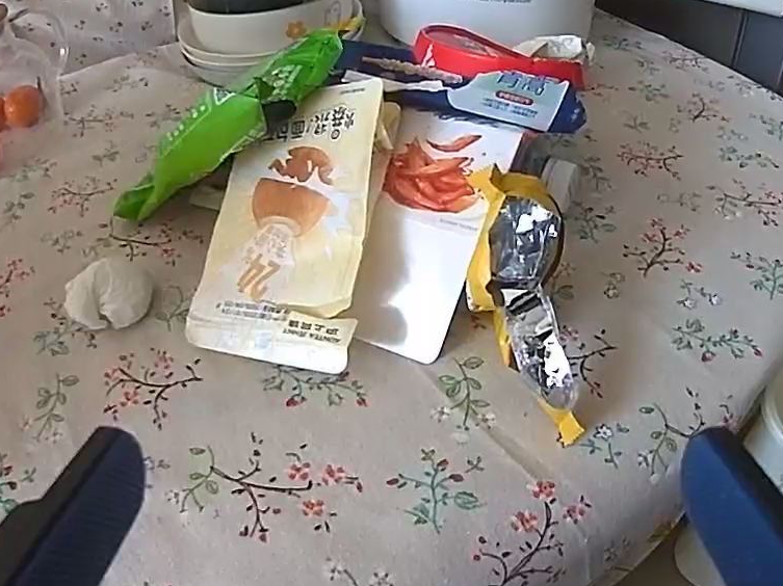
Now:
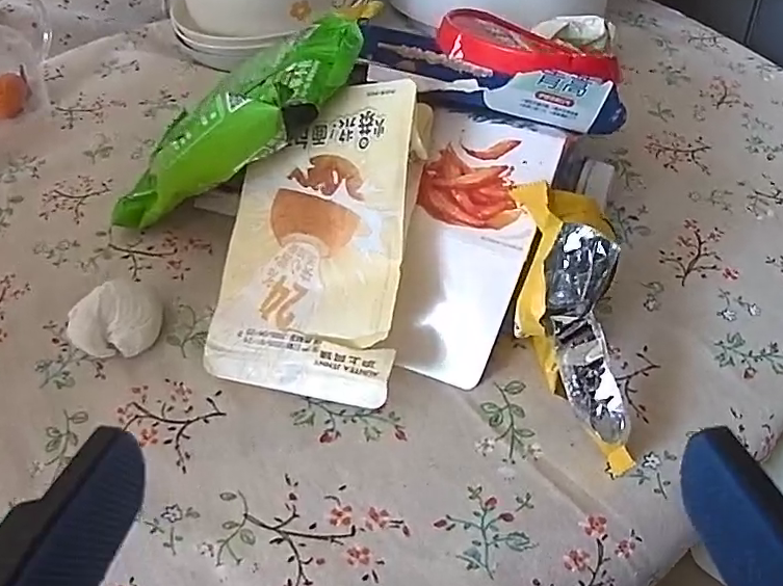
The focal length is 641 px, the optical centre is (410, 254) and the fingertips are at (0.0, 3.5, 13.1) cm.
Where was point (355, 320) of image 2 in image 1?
[320, 290]
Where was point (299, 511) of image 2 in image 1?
[261, 466]
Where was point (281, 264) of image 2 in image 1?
[258, 243]
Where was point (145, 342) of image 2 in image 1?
[134, 315]
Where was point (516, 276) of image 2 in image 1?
[471, 254]
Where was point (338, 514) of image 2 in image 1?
[297, 470]
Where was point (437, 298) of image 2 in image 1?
[402, 279]
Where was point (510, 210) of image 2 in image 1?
[468, 196]
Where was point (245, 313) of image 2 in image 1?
[224, 287]
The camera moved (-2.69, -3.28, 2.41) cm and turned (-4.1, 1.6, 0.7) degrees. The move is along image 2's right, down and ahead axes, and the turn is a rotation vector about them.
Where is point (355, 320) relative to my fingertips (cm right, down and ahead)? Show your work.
Match in image 1: (320, 290)
Lens distortion: small
Without the rotation = (320, 290) rotated by (4.1, -1.6, -0.7) degrees = (302, 245)
Parallax in y = 245 − 320 = -75 px
Pixels from centre = 245 − 254 = -9 px
Depth = (focal length × move down − pixels from centre × move ahead) ÷ parallax = (641 × (-3.28) − (-9) × 2.41) ÷ (-75) = (-2102.48 − (-21.69)) ÷ (-75) = -2080.79 ÷ (-75) = 27.7 cm
Right of the camera = (x − centre x) × depth ÷ focal length = (355 − 410) × 27.7 ÷ 641 = -2.4 cm
Down from the camera = (y − centre y) × depth ÷ focal length = (320 − 254) × 27.7 ÷ 641 = 2.9 cm
Offset = (right, down, depth) − fingertips = (-2.4, 2.9, 27.7) − (0.0, 3.5, 13.1) = (-2.4, -0.6, 14.6) cm
Would the fingertips close on that exact spot? no
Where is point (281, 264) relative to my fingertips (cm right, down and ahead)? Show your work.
Match in image 1: (258, 243)
Lens distortion: small
Without the rotation = (258, 243) rotated by (4.1, -1.6, -0.7) degrees = (238, 199)
Parallax in y = 199 − 264 = -65 px
Pixels from centre = 199 − 254 = -55 px
Depth = (focal length × move down − pixels from centre × move ahead) ÷ parallax = (641 × (-3.28) − (-55) × 2.41) ÷ (-65) = (-2102.48 − (-132.55)) ÷ (-65) = -1969.93 ÷ (-65) = 30.3 cm
Right of the camera = (x − centre x) × depth ÷ focal length = (281 − 410) × 30.3 ÷ 641 = -6.1 cm
Down from the camera = (y − centre y) × depth ÷ focal length = (264 − 254) × 30.3 ÷ 641 = 0.5 cm
Offset = (right, down, depth) − fingertips = (-6.1, 0.5, 30.3) − (0.0, 3.5, 13.1) = (-6.1, -3.0, 17.2) cm
Would the fingertips close on that exact spot? no
